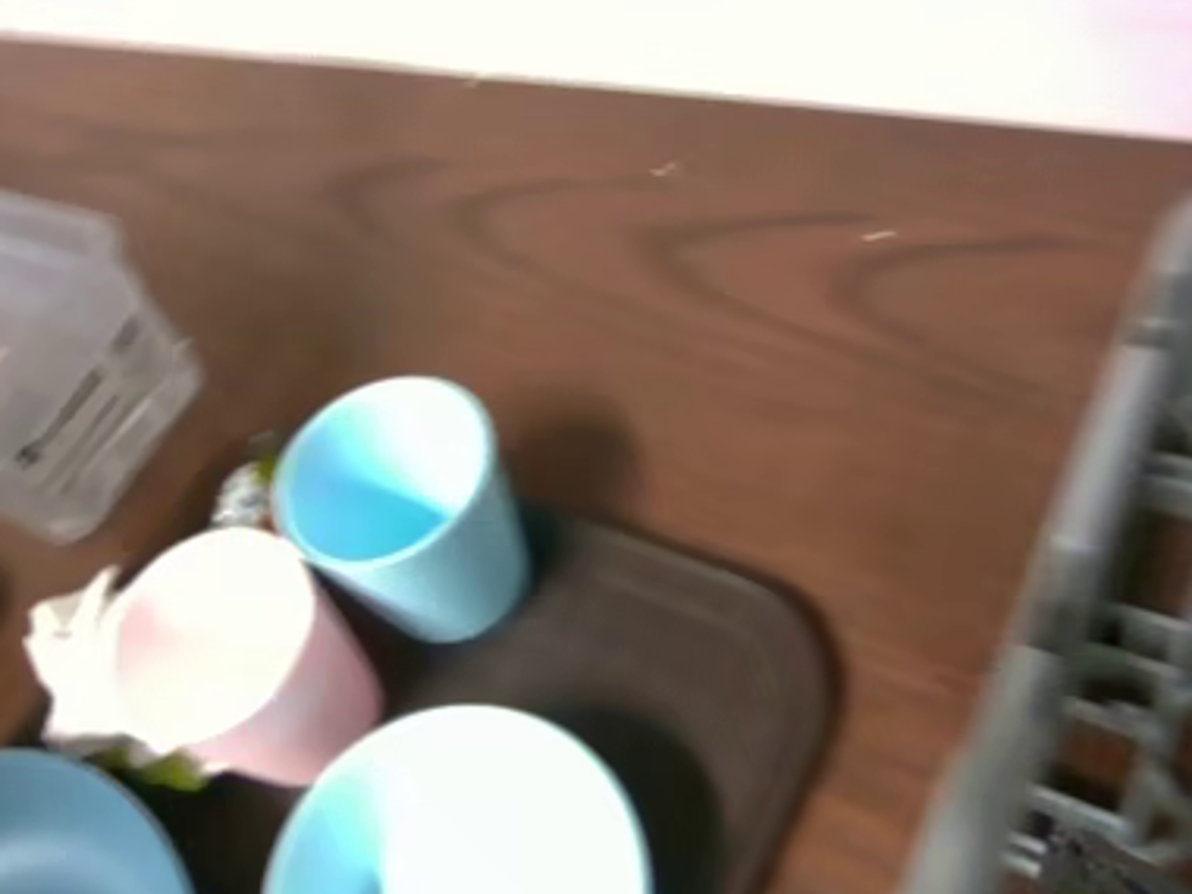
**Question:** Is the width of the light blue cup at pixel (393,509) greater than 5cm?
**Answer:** Yep

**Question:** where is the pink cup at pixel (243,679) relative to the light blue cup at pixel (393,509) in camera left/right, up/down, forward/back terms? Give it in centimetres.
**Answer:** 4.1cm to the left, 5.7cm down, 6.3cm back

